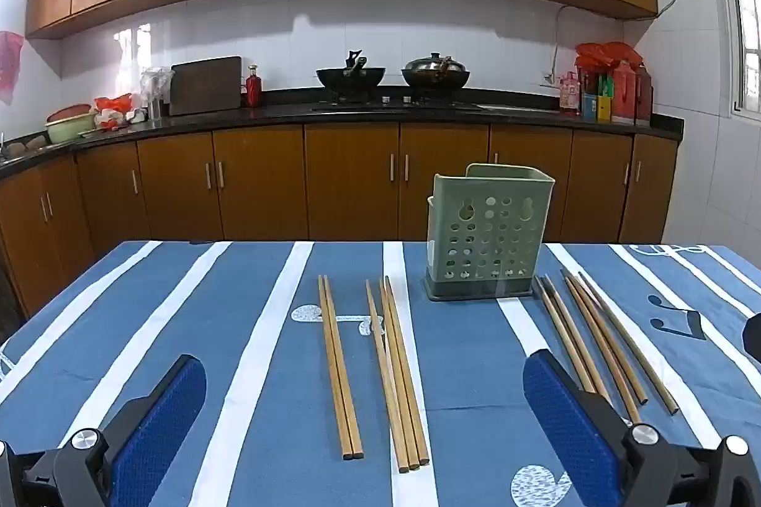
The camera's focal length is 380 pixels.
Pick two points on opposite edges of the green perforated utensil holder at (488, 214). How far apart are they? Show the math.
Actual span ≈ 15.7 cm
Edges: (487, 298), (492, 164)
Apparent span = √((492 - 487)² + (298 - 164)²) = 134 px
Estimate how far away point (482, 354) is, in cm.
33.8
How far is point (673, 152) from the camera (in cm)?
152.2
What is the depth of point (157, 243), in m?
0.576
